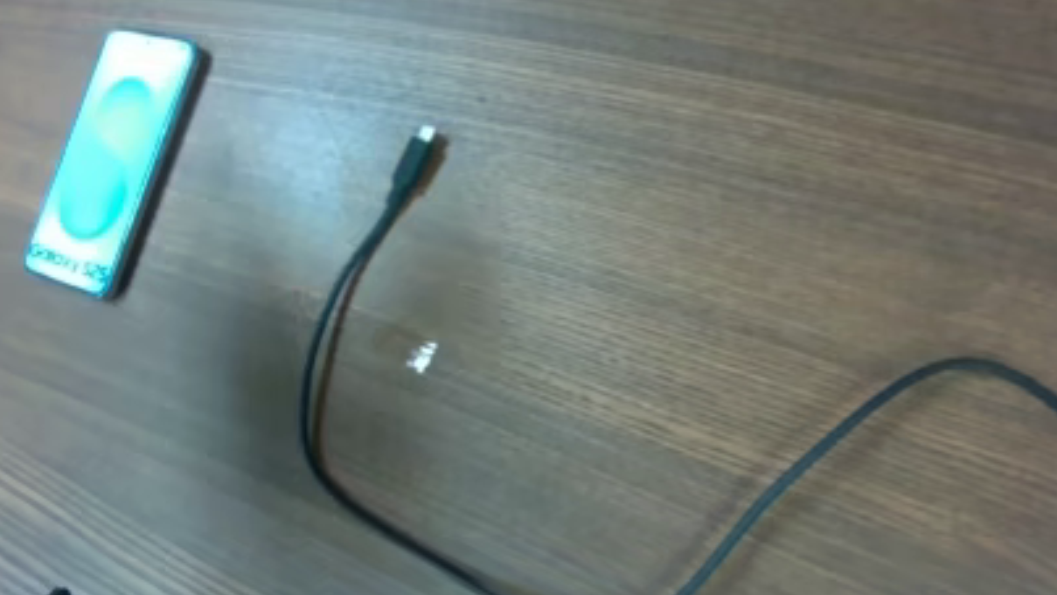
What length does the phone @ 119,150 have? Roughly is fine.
6 in, roughly.
